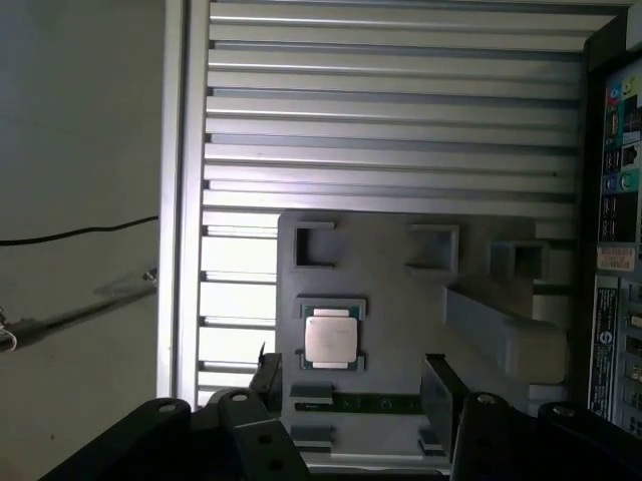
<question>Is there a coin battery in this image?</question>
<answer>no</answer>
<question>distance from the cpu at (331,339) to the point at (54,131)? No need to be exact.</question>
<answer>Between the cpu at (331,339) and the point at (54,131), the distance is 125 cm.</answer>
